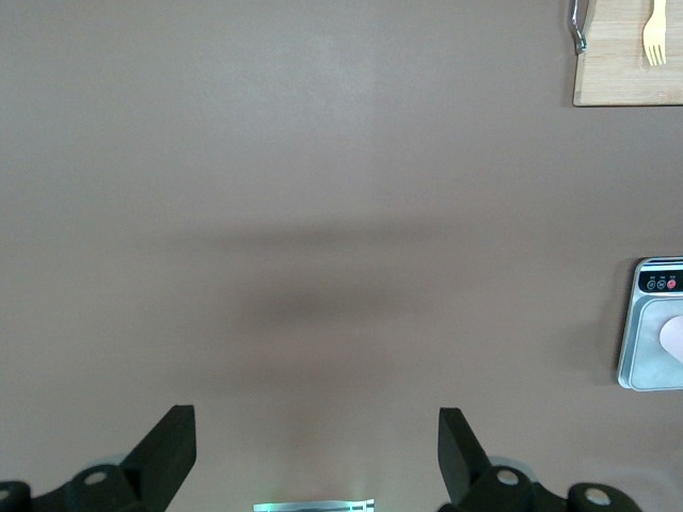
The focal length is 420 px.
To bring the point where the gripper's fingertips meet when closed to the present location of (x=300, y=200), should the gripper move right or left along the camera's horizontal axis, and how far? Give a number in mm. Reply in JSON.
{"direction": "left", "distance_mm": 46}

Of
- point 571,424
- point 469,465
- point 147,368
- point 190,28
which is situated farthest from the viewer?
point 571,424

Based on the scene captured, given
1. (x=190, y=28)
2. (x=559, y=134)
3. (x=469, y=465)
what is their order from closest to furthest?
(x=469, y=465)
(x=190, y=28)
(x=559, y=134)

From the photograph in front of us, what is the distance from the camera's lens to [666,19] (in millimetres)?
493

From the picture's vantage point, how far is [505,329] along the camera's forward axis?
59.2cm

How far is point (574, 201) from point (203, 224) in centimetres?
49.0

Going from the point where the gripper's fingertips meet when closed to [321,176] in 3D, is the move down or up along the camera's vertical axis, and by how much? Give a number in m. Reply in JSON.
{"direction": "up", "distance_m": 0.168}

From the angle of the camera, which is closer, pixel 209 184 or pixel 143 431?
pixel 209 184

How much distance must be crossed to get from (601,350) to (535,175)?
0.948 feet

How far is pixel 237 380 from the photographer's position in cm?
59.0

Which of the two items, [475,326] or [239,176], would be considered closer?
[239,176]

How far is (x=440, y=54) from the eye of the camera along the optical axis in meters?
0.49

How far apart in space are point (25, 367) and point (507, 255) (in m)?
0.68

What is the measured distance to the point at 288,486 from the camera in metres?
0.65

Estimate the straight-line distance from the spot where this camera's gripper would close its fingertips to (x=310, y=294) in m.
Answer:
0.40

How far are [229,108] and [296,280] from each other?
22.9cm

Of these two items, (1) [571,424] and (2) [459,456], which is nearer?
(2) [459,456]

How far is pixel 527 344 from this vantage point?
1.972ft

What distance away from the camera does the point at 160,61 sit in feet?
1.56

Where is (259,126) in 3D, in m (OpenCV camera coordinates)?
(-0.103, -0.163, 0.502)

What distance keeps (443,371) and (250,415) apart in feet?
0.95

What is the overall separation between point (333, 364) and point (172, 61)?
43.8cm

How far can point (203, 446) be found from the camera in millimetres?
616

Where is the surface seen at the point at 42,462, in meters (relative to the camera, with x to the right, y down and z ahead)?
(-0.448, 0.299, 0.608)

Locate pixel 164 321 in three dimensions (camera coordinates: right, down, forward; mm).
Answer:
(-245, 83, 561)

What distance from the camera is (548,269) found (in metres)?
0.57

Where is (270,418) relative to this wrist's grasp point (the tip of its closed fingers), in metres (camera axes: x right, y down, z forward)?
(-0.100, 0.172, 0.446)
